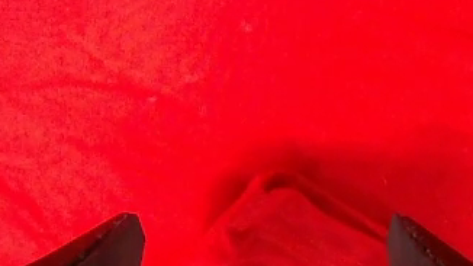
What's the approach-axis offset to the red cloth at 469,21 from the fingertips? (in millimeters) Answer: 59 mm along the approach axis.
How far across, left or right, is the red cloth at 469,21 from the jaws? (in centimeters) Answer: 6.0 cm to the right to line up with the red cloth at 469,21.
